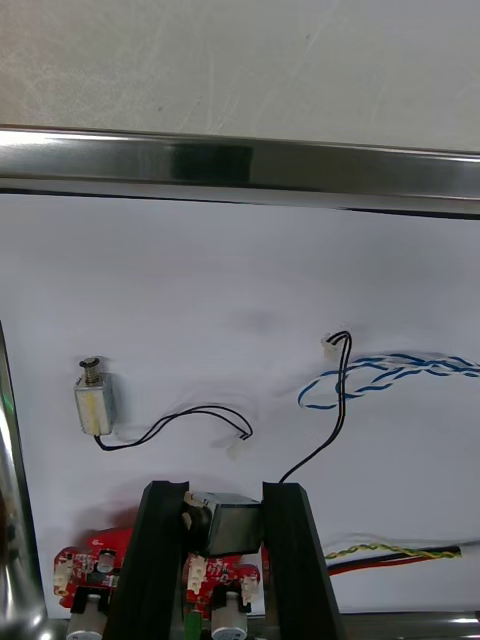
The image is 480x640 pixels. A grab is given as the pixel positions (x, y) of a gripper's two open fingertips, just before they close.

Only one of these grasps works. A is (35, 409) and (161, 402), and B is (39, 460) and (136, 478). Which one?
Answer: A

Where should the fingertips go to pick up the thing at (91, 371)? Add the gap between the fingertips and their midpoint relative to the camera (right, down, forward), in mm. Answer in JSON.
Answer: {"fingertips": [[54, 410], [143, 404]], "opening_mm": 34, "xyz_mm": [-50, 37, 150]}

